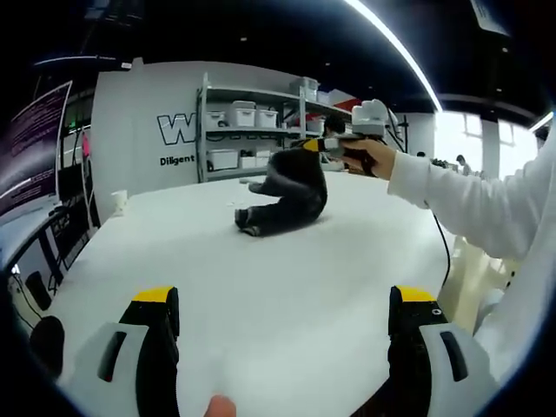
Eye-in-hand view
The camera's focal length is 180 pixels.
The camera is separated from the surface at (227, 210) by 0.5m.
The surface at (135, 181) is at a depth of 2.0m.
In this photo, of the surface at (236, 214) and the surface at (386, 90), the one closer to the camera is the surface at (236, 214).
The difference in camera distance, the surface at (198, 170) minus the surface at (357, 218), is 2.1m.
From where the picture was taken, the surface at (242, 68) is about 2.4m away.
